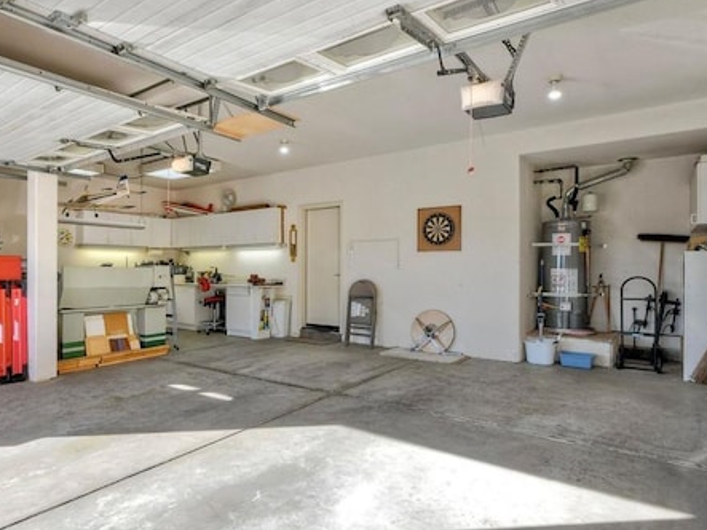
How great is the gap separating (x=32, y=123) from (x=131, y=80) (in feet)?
3.31

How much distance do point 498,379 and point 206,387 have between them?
324cm

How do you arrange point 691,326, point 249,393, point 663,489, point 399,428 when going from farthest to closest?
point 691,326 → point 249,393 → point 399,428 → point 663,489

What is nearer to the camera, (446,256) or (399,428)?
(399,428)

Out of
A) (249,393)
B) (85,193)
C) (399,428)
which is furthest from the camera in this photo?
(85,193)

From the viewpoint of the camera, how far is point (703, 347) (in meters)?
5.45

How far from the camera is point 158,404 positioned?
407 cm

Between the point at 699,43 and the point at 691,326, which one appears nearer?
the point at 699,43

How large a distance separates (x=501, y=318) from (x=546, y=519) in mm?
4187

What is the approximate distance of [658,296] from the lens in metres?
6.59

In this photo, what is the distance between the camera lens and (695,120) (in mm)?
5317

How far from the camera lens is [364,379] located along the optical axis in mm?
5227

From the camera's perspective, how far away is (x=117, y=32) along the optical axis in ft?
7.48

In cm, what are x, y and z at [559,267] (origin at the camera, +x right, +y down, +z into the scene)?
(276, 3, 658)

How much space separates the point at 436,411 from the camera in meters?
4.12

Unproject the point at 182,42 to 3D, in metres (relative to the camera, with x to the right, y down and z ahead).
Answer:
(-0.94, -1.22, 2.44)

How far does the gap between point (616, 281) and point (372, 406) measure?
458cm

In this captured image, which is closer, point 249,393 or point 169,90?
point 169,90

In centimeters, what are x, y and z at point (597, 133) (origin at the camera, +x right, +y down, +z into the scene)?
(287, -157, 581)

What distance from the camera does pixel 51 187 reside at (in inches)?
201

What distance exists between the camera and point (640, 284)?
22.3 ft

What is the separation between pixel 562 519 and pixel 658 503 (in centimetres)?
61

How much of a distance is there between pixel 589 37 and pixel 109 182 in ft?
26.9
